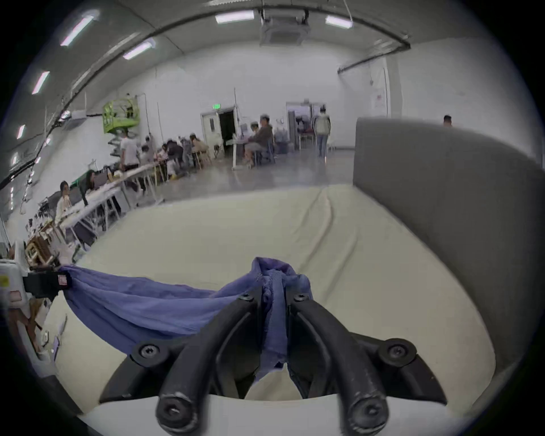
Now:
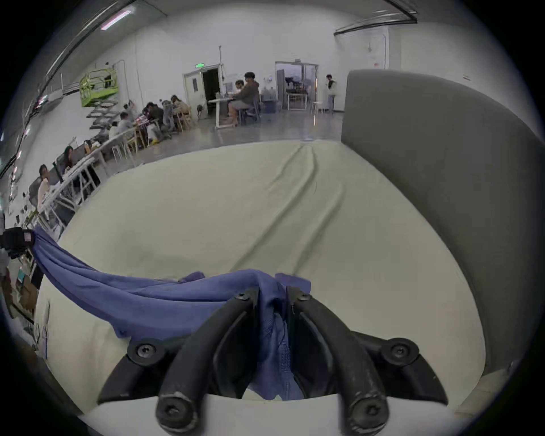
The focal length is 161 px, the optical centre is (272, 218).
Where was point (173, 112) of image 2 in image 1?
[191, 151]
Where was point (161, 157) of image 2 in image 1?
[182, 195]
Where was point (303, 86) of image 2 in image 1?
[312, 124]
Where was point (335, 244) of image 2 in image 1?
[352, 282]
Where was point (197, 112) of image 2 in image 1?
[214, 151]
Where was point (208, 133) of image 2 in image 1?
[224, 172]
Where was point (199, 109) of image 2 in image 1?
[216, 149]
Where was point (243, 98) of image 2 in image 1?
[258, 140]
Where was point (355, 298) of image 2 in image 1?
[371, 323]
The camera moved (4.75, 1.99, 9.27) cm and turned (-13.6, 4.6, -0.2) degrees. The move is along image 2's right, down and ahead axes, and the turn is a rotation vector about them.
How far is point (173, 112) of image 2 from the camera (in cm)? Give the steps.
In image 1: (191, 151)
Lens distortion: too large to triangulate
Estimated depth ~ 318.3 cm
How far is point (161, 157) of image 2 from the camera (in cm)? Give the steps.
In image 1: (182, 195)
Lens distortion: too large to triangulate
Estimated depth ~ 236.0 cm
